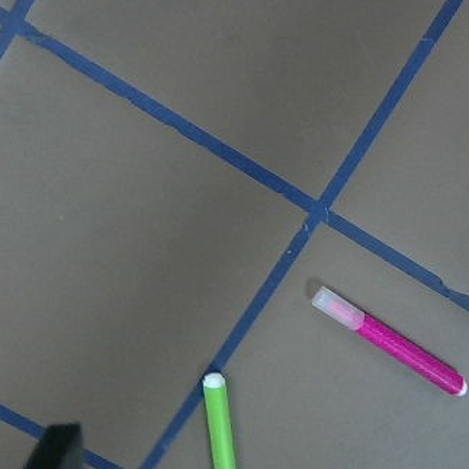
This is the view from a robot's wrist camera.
<question>Operator question: is the pink pen to the gripper's left in this view?</question>
<answer>no</answer>
<question>how far forward must the claw go to be level with the pink pen
A rough figure will do.</question>
<answer>31 cm</answer>
